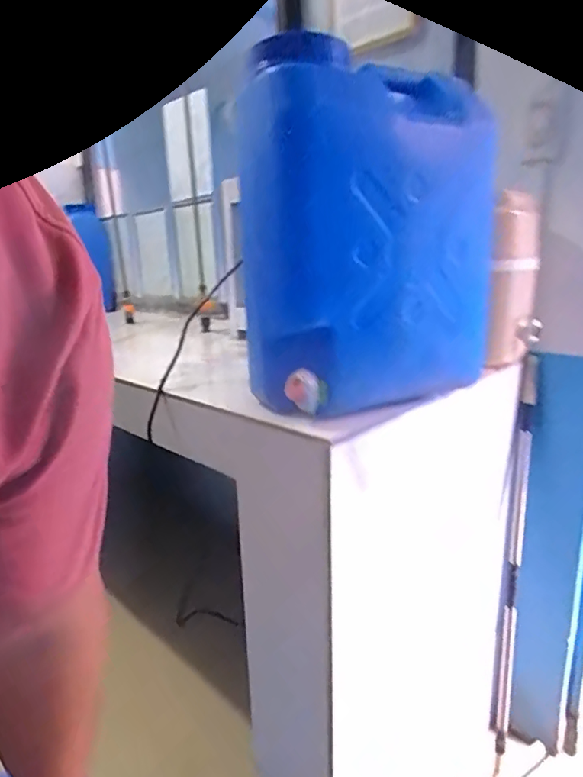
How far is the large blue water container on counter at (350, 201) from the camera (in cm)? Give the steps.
Edges: (326, 34), (326, 418)
Actual size ~ 49.4 cm
Size in pixels = 418 - 34 = 384 px
Focal length ~ 500 px
Depth = focal length * actual size / size in pixels = 500 * 49.4 / 384 = 64.3 cm
